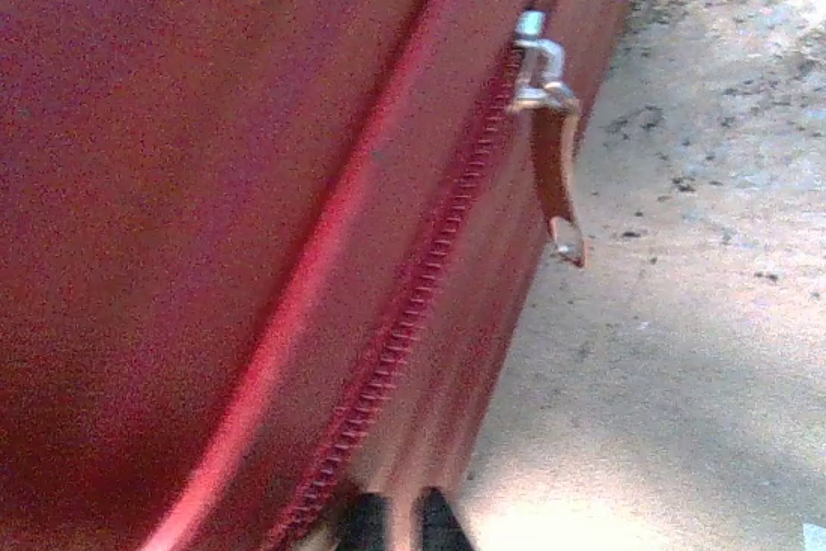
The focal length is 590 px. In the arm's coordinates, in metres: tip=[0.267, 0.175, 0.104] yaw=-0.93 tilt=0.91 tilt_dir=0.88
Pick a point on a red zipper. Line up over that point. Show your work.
Red zipper: at (390, 350)
Going straight down, the gripper lands at: (402, 521)
Error right in the picture: about 0.005 m (as if seen from straight overhead; perspective puts the point's pixel left of the landing spot)
Error up in the picture: about 0.021 m
Picture right, in the arm's axes = (cos(yaw), sin(yaw)) = (cos(-0.93), sin(-0.93)) = (0.598, -0.802)
Picture up, in the arm's axes = (-sin(yaw), cos(yaw)) = (0.802, 0.598)
Move = error right * picture right + error up * picture up = 0.005 * (0.598, -0.802) + 0.021 * (0.802, 0.598) = (0.020, 0.009) m
Target = tip + move = (0.267, 0.175) + (0.020, 0.009) = (0.287, 0.184) m
Distance to move = sqrt(0.020^2 + 0.009^2) = 0.022 m
Lined up to begin with (within 0.02 m)? 0.022 >= 0.02, so no
